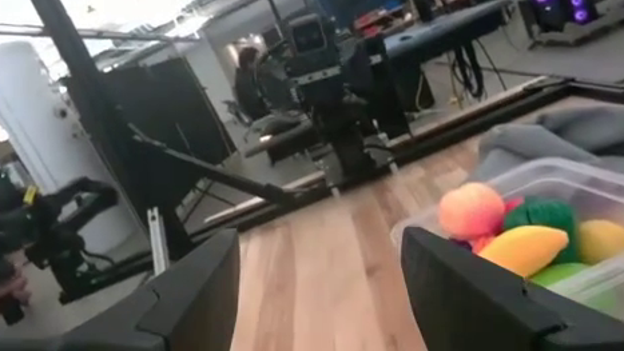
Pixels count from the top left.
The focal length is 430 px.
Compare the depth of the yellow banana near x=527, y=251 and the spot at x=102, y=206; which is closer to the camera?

yellow banana near x=527, y=251

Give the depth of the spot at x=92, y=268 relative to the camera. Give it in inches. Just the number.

34.2

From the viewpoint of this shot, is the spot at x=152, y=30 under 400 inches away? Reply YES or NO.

YES.

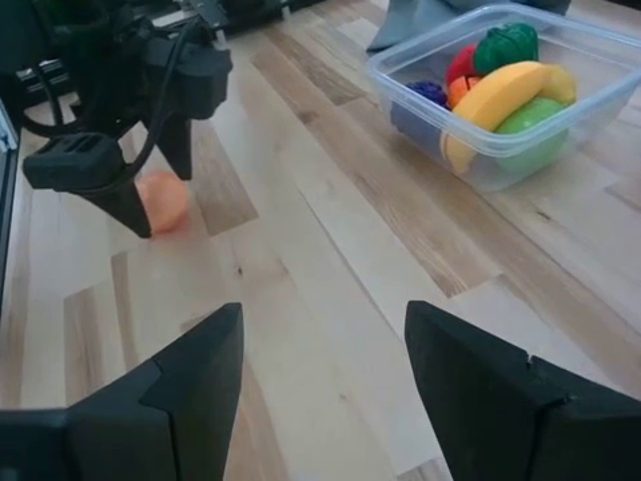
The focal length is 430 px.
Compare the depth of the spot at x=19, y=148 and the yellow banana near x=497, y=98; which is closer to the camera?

yellow banana near x=497, y=98

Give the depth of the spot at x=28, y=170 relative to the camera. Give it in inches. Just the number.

9.8

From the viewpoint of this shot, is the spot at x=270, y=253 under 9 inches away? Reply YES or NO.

NO.

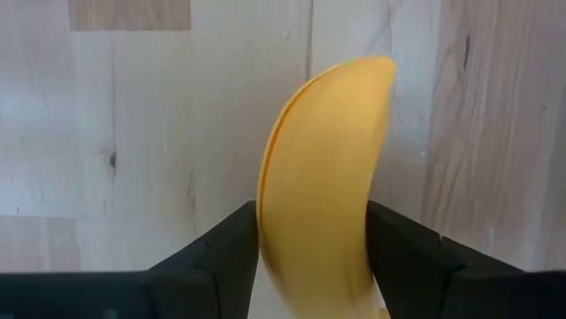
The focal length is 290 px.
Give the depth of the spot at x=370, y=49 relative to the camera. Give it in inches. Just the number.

3.7

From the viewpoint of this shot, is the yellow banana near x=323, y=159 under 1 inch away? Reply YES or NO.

NO.

